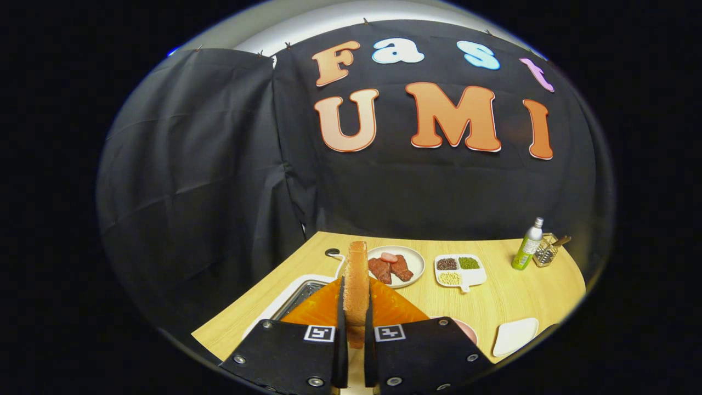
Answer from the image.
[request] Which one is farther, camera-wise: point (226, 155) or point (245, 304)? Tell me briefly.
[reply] Point (226, 155).
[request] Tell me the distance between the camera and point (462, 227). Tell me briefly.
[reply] Around 69.7 cm.
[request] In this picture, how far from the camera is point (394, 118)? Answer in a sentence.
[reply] It's roughly 65.6 cm from the lens.
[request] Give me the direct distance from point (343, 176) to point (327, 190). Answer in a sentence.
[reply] That's roughly 14.0 cm.
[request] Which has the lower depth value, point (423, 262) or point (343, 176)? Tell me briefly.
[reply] Point (423, 262), by the look of it.
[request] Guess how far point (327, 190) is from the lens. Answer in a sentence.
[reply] It's about 95.4 cm away.
